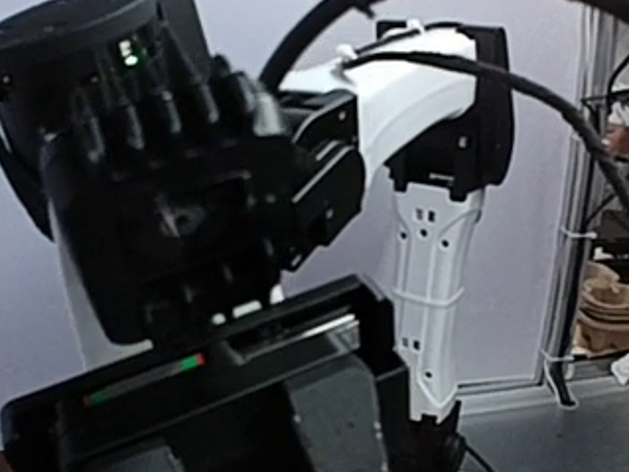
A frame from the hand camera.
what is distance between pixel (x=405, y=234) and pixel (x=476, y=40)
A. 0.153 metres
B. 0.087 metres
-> A
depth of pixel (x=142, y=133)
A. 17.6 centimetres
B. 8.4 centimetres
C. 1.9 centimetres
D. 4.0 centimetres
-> B
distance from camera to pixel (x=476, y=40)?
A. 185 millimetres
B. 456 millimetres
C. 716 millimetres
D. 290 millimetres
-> B
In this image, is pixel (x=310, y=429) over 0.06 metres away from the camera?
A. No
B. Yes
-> B
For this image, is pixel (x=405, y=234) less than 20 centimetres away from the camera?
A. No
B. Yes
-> A
